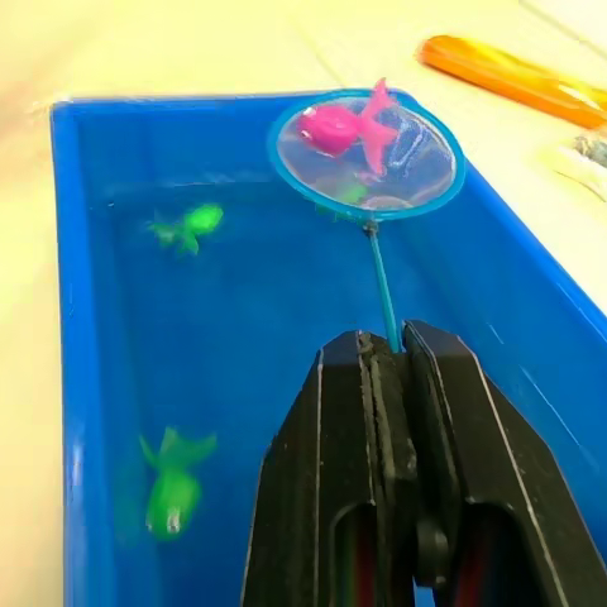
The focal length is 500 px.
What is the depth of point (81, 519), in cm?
11.8
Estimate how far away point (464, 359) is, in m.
0.073
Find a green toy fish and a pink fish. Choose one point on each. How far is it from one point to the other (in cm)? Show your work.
Green toy fish: pixel (175, 496), depth ≈ 17.3 cm
Pink fish: pixel (329, 127), depth ≈ 19.0 cm
Gap in the image plane ≈ 14.6 cm
Depth gap = 19.0 − 17.3 = 1.7 cm
Straight-line distance = √(gap in the image plane² + depth gap²) = √(14.6² + 1.7²) = 14.7 cm
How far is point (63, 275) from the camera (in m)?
0.166
